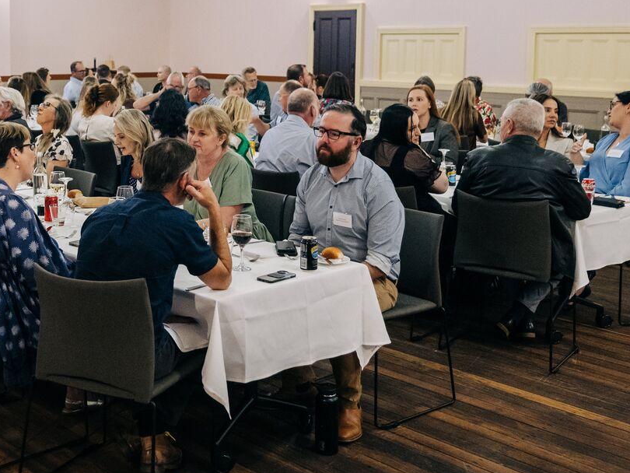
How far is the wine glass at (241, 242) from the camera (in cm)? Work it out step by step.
Edges: (241, 212), (241, 271)
Real size ≈ 24.8 cm
Size in pixels = 271 - 212 = 59 px
Focal length ≈ 860 px
Distance = focal length · real size / size in pixels = 860 · 24.8 / 59 = 361.5 cm
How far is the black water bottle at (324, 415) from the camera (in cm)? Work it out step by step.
Edges: (326, 383), (326, 455)
Real size ≈ 29.8 cm
Size in pixels = 455 - 383 = 72 px
Distance = focal length · real size / size in pixels = 860 · 29.8 / 72 = 355.9 cm
